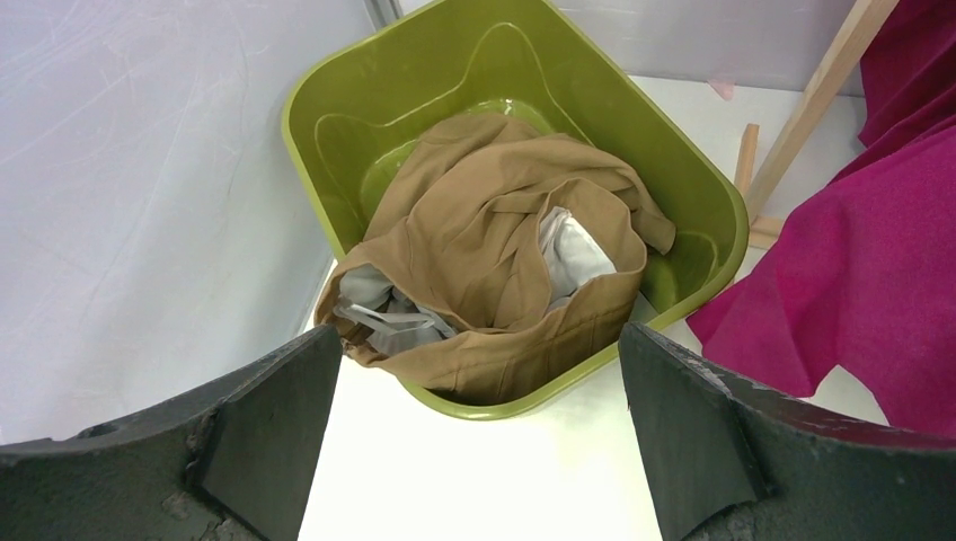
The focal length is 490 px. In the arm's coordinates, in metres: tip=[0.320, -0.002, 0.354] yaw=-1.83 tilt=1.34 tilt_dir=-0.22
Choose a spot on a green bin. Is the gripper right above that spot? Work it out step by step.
Green bin: at (688, 168)
Spot straight below the gripper: (538, 450)
Offset right in the image ≈ 0.135 m
Offset up in the image ≈ 0.190 m
Image right, in the arm's axes = (cos(yaw), sin(yaw)) = (cos(-1.83), sin(-1.83)) = (-0.256, -0.967)
Image up, in the arm's axes = (-sin(yaw), cos(yaw)) = (0.967, -0.256)
Move = offset right × image right + offset up × image up = 0.135 × (-0.256, -0.967) + 0.190 × (0.967, -0.256) = (0.149, -0.179) m
Goal = tip + move = (0.320, -0.002) + (0.149, -0.179) = (0.469, -0.181) m
Length of the move = √(0.149² + (-0.179)²) = 0.233 m
Lined up (within 0.02 m)? 0.233 ≥ 0.02, so no
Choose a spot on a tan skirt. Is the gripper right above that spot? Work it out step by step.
Tan skirt: at (495, 248)
Spot straight below the gripper: (538, 450)
Offset right in the image ≈ -0.025 m
Offset up in the image ≈ 0.162 m
Image right, in the arm's axes = (cos(yaw), sin(yaw)) = (cos(-1.83), sin(-1.83)) = (-0.256, -0.967)
Image up, in the arm's axes = (-sin(yaw), cos(yaw)) = (0.967, -0.256)
Move = offset right × image right + offset up × image up = -0.025 × (-0.256, -0.967) + 0.162 × (0.967, -0.256) = (0.163, -0.017) m
Goal = tip + move = (0.320, -0.002) + (0.163, -0.017) = (0.483, -0.019) m
Length of the move = √(0.163² + (-0.017)²) = 0.164 m
Lined up (within 0.02 m)? 0.164 ≥ 0.02, so no
